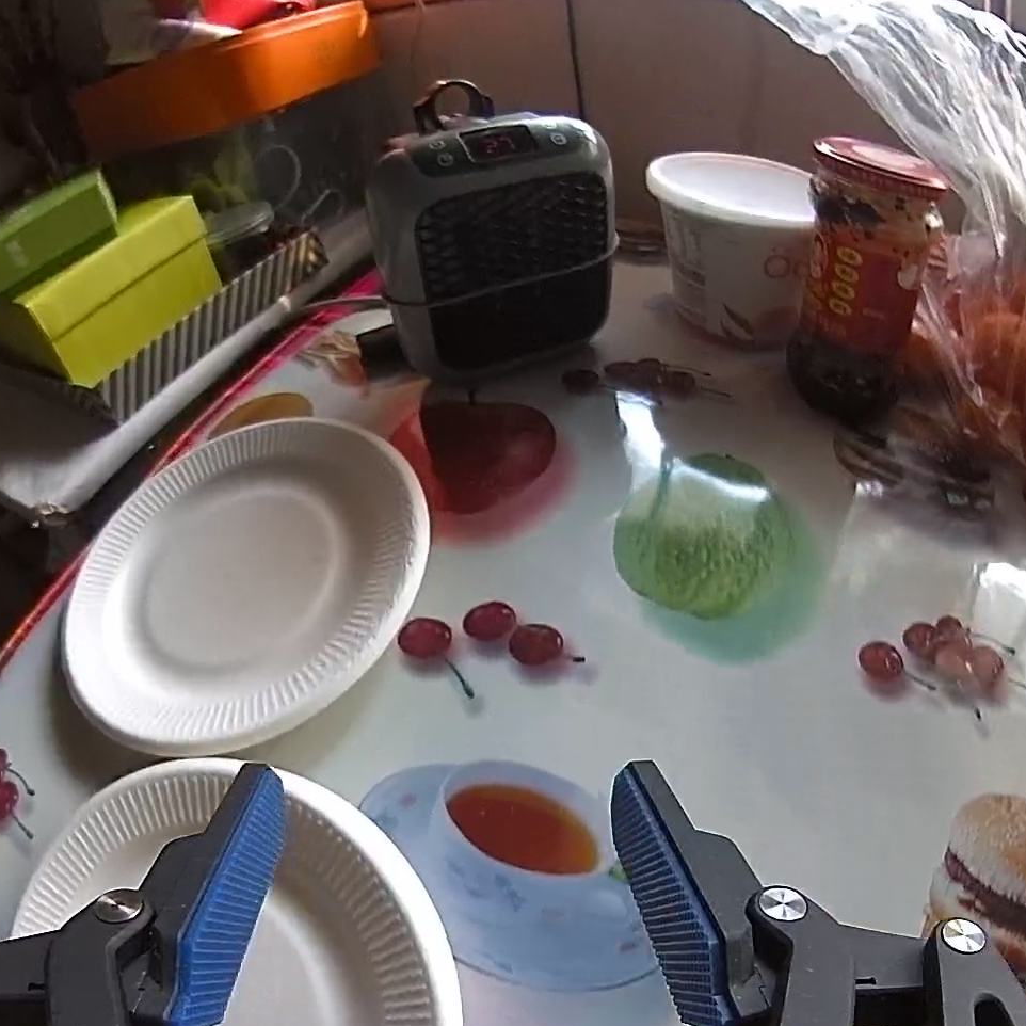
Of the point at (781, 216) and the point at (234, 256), the point at (234, 256) is lower.
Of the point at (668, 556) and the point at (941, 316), the point at (668, 556) is lower.
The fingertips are 3.2 in off the table.
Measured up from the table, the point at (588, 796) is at 0.0 in.
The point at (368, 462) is 0.8 in above the table.
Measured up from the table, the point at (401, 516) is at 0.8 in.
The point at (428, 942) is 0.6 in above the table.
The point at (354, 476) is 0.6 in above the table.
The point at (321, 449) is 0.7 in above the table.
